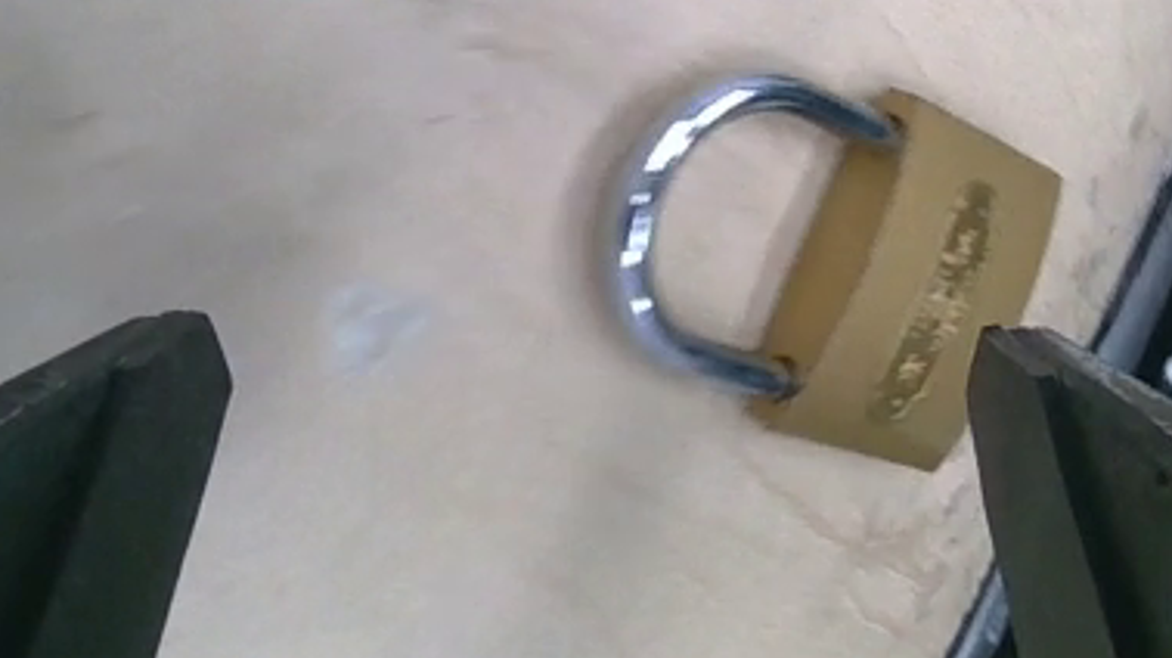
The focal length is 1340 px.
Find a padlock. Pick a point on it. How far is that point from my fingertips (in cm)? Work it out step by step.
Where the fingertips would meet: at (592, 355), depth ≈ 14.8 cm
Padlock: at (919, 252), depth ≈ 25.3 cm
Forward = object depth - fingertip depth = 25.3 - 14.8 = 10.5 cm
Right of the fingertips ≈ 5.6 cm
Down from the fingertips ≈ -0.2 cm
Distance = √(forward² + right² + down²) = √(10.5² + 5.6² + (-0.2)²) = 11.9 cm
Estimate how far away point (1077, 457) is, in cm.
11.7
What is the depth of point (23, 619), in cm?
10.6
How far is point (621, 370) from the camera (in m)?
0.24
